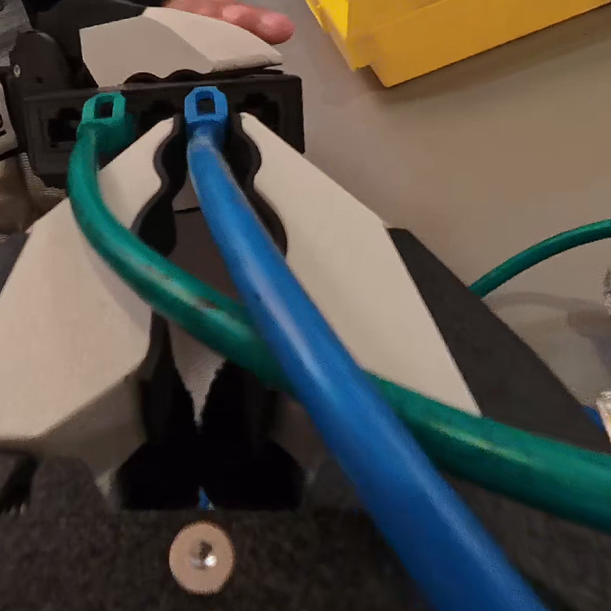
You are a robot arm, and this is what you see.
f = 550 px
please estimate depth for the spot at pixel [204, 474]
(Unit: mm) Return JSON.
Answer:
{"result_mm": 231}
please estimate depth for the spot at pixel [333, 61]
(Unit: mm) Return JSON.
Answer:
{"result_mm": 386}
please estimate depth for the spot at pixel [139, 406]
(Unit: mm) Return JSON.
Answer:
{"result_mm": 73}
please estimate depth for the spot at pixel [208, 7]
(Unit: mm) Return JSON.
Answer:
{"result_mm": 210}
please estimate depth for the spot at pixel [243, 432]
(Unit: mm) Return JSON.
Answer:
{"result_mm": 235}
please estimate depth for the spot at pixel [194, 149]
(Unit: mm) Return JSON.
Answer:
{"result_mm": 95}
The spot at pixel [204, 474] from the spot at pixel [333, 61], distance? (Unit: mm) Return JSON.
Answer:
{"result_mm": 297}
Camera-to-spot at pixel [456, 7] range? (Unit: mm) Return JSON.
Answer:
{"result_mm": 309}
